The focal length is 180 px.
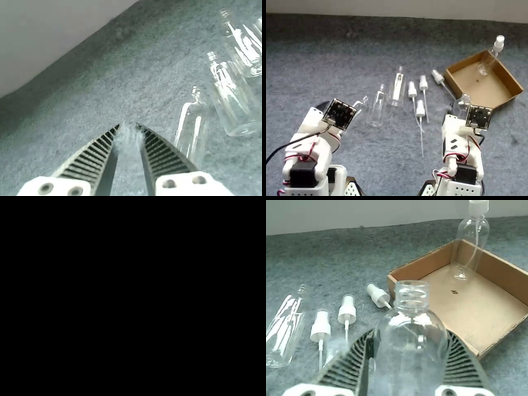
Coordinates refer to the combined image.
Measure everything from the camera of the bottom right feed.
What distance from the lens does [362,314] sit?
263 millimetres

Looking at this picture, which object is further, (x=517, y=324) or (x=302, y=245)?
(x=302, y=245)

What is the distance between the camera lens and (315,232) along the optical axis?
42.3 centimetres

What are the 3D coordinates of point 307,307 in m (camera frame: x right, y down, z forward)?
(-0.139, 0.014, 0.274)

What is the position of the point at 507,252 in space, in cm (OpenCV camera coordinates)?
(20.2, -8.7, 35.3)

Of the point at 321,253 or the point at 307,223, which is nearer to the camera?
the point at 321,253

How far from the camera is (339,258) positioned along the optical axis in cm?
35.4

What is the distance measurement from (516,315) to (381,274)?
213 millimetres

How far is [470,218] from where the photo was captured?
0.238 m

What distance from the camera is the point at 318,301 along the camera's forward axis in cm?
28.1

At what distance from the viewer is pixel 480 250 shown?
0.870 feet

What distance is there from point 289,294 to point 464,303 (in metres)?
0.271

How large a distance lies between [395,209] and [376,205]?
4.4cm

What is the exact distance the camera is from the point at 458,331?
0.239 meters

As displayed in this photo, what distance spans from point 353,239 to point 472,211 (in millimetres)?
259

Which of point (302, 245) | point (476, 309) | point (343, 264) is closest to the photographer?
point (476, 309)

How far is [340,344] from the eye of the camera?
9.11 inches

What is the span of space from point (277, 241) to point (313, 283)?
0.184m

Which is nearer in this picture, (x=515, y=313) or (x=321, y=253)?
(x=515, y=313)

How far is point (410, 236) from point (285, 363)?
320mm

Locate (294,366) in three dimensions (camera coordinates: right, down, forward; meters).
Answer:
(-0.125, 0.079, 0.215)

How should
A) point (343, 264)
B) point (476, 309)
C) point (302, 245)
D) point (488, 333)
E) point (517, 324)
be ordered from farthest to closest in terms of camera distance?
1. point (302, 245)
2. point (343, 264)
3. point (476, 309)
4. point (488, 333)
5. point (517, 324)

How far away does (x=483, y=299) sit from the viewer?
274 mm
